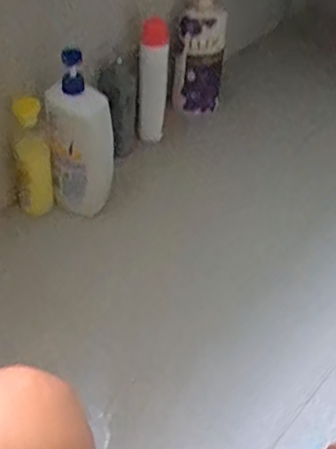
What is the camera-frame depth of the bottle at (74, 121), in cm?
106.7
